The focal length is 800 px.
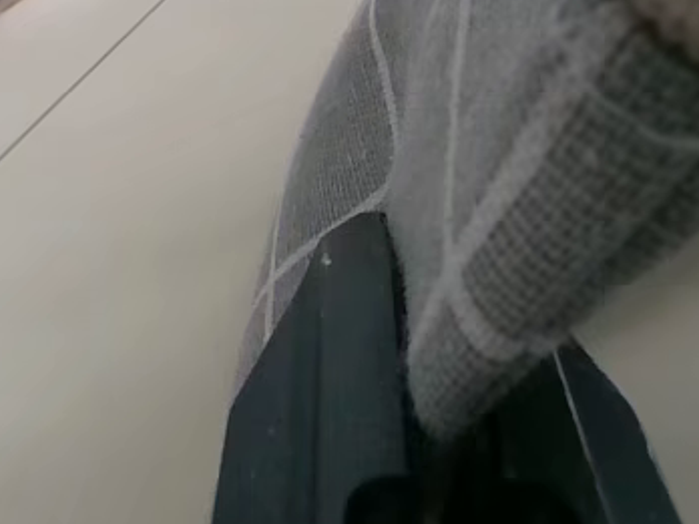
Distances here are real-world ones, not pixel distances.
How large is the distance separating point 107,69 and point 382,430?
0.778ft

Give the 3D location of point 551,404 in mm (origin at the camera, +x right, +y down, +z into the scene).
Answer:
(16, 11, 65)

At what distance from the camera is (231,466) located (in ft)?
0.20

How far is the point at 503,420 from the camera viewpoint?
0.06 metres

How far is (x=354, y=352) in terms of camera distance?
64 mm

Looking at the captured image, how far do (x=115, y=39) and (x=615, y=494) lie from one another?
0.26 meters

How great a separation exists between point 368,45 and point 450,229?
0.222ft

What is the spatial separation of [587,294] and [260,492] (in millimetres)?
28

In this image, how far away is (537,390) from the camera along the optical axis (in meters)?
0.07

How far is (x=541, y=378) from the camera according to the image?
0.220 ft

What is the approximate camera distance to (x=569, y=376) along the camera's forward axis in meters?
0.07

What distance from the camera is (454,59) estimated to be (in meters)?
0.07

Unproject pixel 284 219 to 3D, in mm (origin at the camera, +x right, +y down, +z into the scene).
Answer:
(-11, -7, 132)

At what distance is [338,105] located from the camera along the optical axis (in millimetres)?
124

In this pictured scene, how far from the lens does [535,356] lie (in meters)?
0.06

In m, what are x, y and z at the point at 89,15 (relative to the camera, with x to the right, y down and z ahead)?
(-0.100, -0.095, 0.297)

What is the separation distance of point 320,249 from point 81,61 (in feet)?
0.74
